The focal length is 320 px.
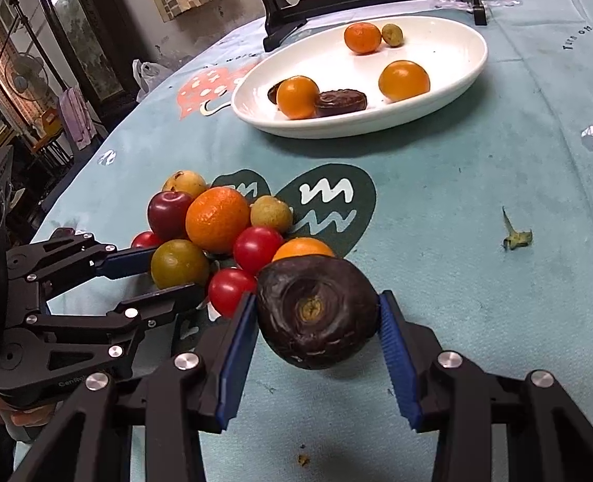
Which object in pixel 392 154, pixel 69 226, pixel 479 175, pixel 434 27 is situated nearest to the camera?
pixel 479 175

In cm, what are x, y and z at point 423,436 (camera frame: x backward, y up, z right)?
(-10.6, -8.1, 5.0)

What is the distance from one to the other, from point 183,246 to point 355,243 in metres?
0.105

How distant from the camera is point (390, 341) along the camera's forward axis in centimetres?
9.8

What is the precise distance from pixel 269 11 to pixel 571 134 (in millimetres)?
506

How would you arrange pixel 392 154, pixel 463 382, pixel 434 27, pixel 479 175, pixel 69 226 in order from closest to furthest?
pixel 463 382 → pixel 479 175 → pixel 392 154 → pixel 434 27 → pixel 69 226

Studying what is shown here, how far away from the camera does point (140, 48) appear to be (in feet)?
4.325

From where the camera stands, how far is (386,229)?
0.583ft

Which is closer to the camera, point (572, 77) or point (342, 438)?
point (342, 438)

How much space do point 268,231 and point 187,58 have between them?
1.521 meters

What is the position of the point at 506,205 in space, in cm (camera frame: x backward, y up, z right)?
(-15.1, 1.8, 11.7)

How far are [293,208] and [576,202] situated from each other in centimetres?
18.2

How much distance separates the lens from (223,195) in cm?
20.3

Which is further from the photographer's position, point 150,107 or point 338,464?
point 150,107

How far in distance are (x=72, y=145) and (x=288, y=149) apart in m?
2.248

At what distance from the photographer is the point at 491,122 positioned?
0.193m

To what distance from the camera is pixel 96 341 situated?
136mm

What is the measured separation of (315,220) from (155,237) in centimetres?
12.3

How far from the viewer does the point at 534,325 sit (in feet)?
0.363

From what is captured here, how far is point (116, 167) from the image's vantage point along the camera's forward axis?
39.9cm

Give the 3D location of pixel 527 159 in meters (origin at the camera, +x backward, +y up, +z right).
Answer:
(-0.160, 0.050, 0.146)

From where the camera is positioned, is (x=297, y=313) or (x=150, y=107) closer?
(x=297, y=313)

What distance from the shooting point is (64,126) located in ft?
5.489
